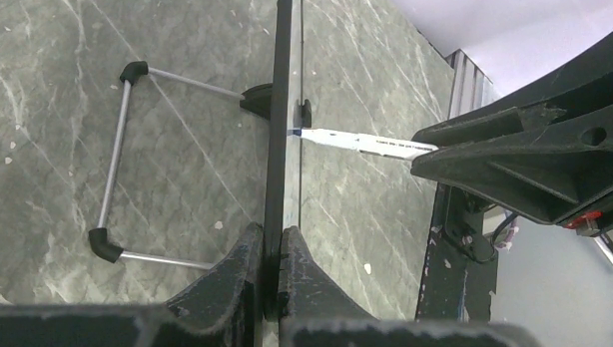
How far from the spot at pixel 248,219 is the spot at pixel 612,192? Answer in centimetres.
24.4cm.
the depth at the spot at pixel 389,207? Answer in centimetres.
47.0cm.
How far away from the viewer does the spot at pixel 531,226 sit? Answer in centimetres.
66.2cm.
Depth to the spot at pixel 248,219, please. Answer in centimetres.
35.1cm.
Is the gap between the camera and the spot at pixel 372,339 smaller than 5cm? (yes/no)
Yes.
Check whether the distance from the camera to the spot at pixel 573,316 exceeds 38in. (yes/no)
No.
